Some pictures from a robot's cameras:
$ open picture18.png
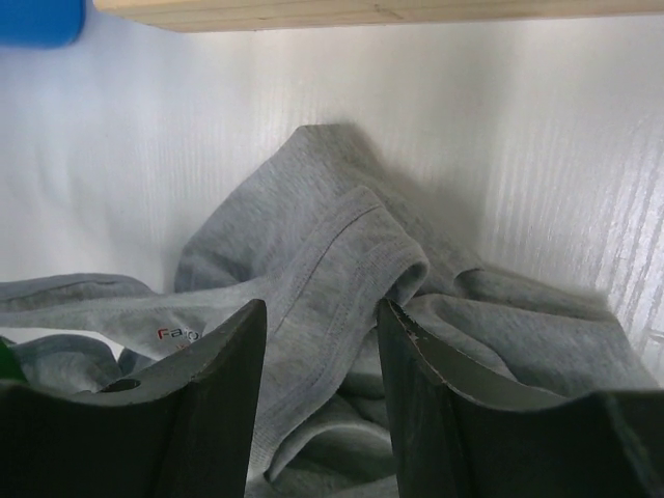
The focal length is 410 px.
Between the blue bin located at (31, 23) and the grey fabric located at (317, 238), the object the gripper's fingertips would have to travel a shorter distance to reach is the grey fabric.
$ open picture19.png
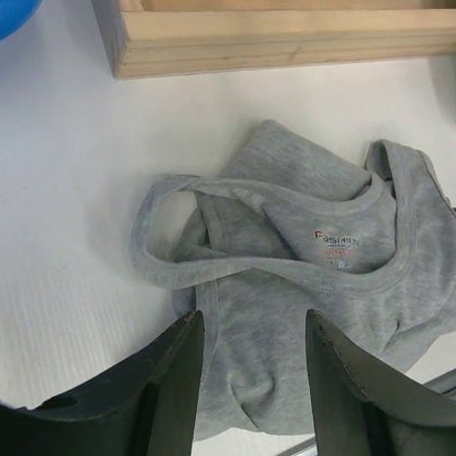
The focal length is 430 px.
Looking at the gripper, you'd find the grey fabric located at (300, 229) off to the right in this shot.
